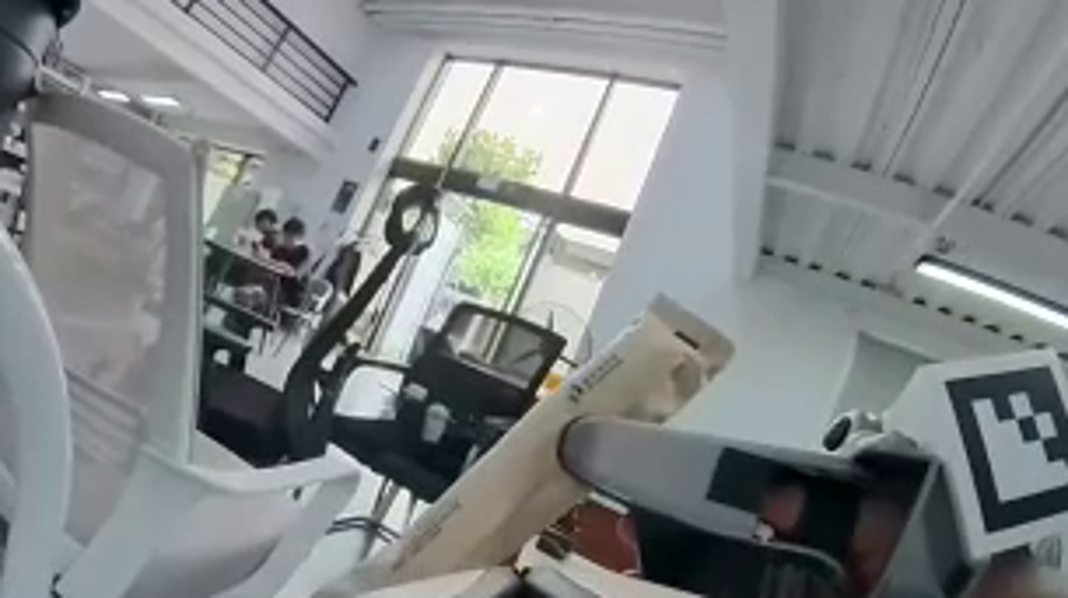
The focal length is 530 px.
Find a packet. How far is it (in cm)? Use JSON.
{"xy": [579, 400], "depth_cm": 20.5}
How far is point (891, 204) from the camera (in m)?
2.53
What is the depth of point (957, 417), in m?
0.14
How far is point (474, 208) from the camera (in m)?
5.42
